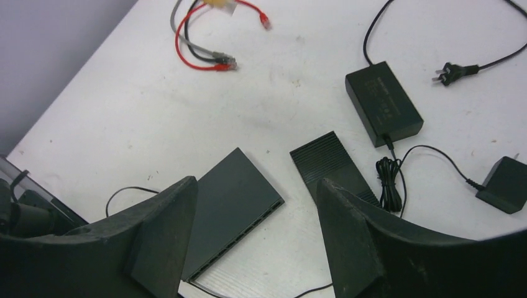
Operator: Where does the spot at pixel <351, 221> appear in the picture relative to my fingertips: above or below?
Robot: Below.
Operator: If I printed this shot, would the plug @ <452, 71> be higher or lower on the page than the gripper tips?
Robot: Higher.
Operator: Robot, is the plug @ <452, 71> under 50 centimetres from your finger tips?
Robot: Yes.
